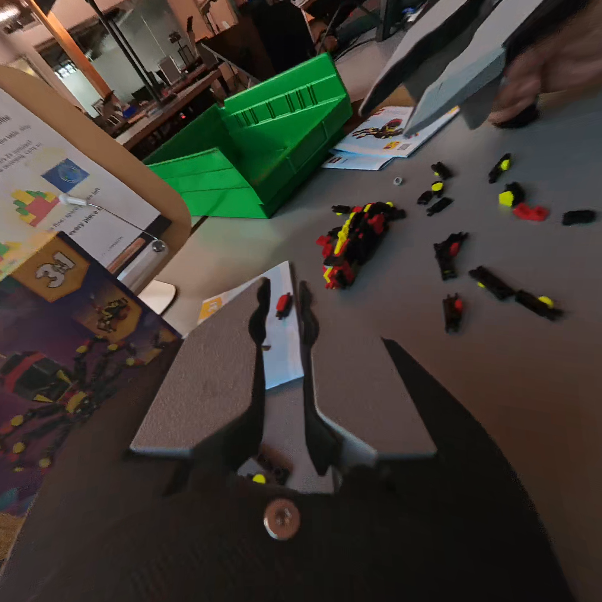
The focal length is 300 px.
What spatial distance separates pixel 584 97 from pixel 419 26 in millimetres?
166

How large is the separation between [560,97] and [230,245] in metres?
0.358

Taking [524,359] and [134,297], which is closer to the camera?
[524,359]

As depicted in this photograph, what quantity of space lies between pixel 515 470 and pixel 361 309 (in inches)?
4.85

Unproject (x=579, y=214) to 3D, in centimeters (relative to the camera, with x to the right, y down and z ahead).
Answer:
(16.8, -5.2, 19.5)

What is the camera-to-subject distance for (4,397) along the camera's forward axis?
161mm

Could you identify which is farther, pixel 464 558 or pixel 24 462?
pixel 24 462

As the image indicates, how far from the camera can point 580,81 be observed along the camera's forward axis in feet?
0.804

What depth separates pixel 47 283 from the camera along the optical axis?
17.5cm

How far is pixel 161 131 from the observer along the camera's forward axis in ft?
5.554

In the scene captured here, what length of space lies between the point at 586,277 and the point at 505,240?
0.168 feet

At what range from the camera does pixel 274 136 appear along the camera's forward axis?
533mm

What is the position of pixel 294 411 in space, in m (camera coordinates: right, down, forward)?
(-0.006, 0.071, 0.191)

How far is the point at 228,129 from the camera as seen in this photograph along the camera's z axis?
23.22 inches

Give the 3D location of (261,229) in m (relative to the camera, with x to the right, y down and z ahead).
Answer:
(-0.053, -0.089, 0.378)

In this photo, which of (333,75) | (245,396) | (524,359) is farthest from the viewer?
(333,75)

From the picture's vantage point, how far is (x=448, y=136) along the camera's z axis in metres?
0.331

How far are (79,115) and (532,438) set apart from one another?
0.439 meters

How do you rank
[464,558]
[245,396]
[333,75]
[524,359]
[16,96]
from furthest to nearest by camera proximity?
[333,75] > [16,96] > [524,359] > [245,396] > [464,558]

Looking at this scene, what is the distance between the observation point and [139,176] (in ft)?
1.029

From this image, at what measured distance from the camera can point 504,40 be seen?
0.611 ft

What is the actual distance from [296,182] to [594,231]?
11.71 inches
